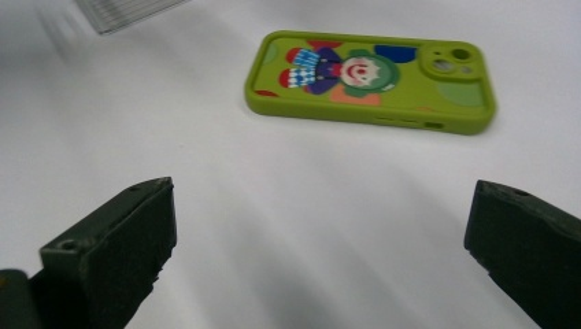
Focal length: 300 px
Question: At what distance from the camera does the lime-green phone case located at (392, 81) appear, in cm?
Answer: Looks like 18.7 cm.

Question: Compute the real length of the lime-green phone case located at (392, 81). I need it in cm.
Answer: Estimated 14.8 cm.

